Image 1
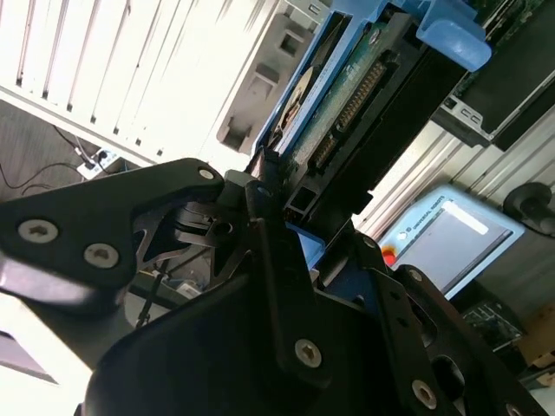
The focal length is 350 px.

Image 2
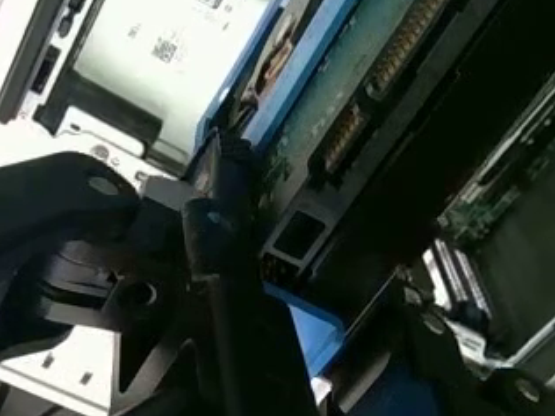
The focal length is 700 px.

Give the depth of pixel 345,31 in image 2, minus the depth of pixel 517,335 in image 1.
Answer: -180.4 cm
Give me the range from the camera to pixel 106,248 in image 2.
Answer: 10.7 cm
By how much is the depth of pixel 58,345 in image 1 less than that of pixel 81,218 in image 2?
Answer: 4.0 cm
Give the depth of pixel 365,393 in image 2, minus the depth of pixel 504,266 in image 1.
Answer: -172.6 cm
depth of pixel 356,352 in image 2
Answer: 12.9 cm
